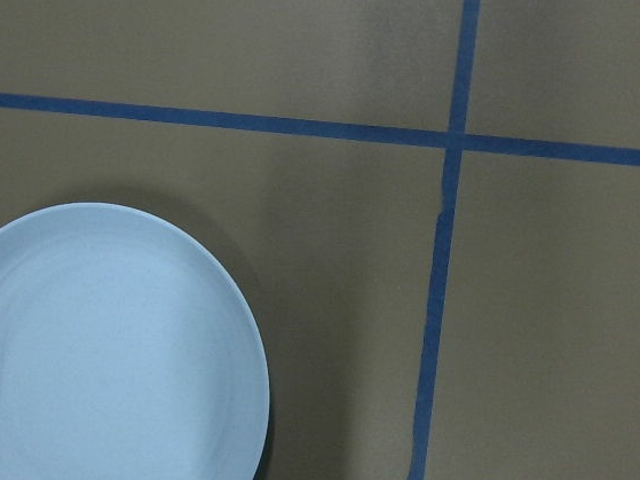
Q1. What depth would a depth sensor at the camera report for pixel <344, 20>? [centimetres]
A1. 34.2

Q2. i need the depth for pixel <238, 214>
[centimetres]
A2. 34.4

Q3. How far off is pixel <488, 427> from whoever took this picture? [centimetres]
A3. 32.2

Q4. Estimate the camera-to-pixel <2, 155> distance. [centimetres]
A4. 36.2

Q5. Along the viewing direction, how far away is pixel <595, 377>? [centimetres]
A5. 31.7

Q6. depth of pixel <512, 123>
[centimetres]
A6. 32.8

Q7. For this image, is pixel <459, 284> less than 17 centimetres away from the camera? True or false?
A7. False.

